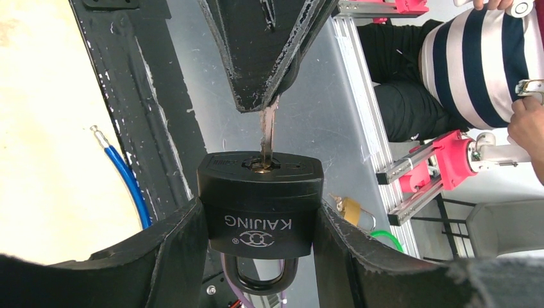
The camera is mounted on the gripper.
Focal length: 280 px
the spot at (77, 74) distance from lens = 353 millimeters.
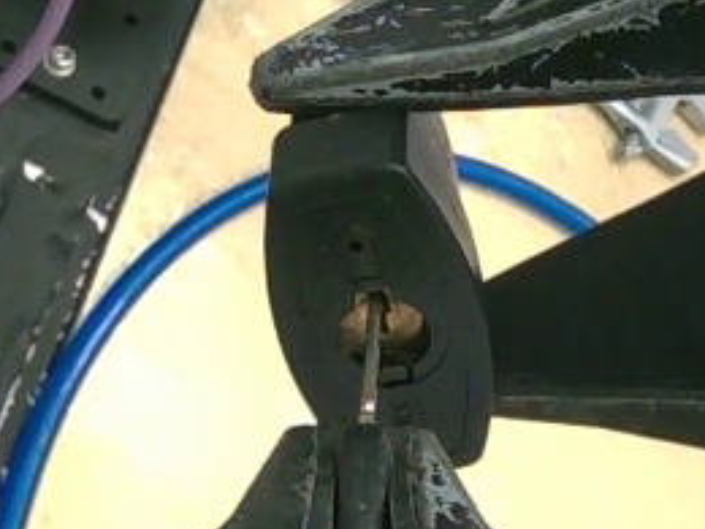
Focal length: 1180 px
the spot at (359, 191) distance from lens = 158 millimeters.
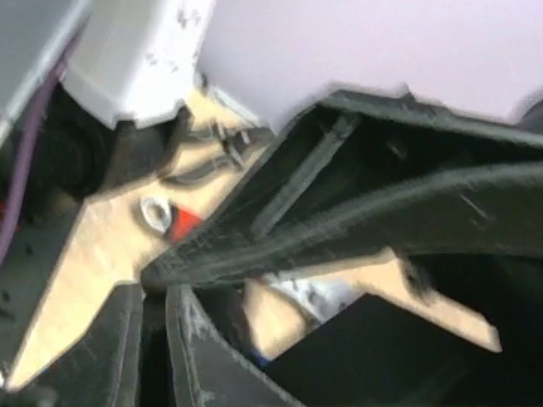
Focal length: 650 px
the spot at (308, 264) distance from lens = 171 millimeters.
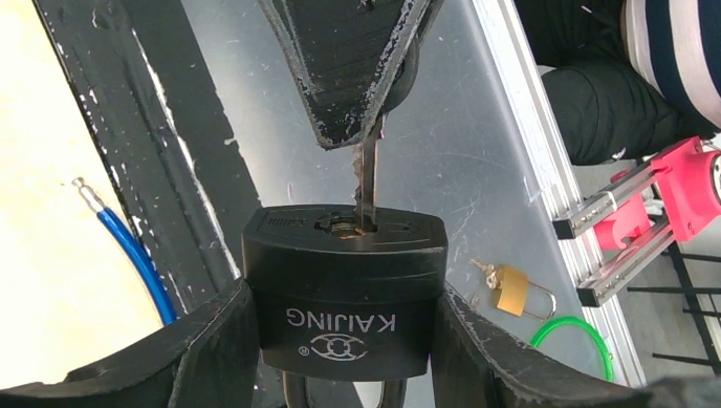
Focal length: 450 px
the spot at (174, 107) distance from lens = 412 millimeters.
